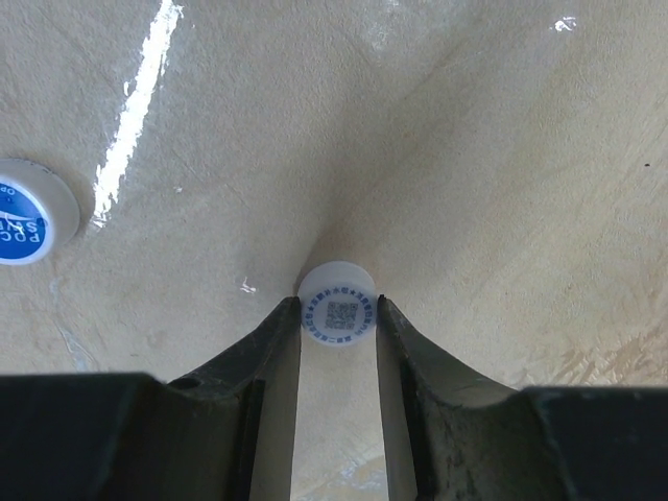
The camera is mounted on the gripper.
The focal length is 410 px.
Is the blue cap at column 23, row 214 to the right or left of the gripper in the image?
left
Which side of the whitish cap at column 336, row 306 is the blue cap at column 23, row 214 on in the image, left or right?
left
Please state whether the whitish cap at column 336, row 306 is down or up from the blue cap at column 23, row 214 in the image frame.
down
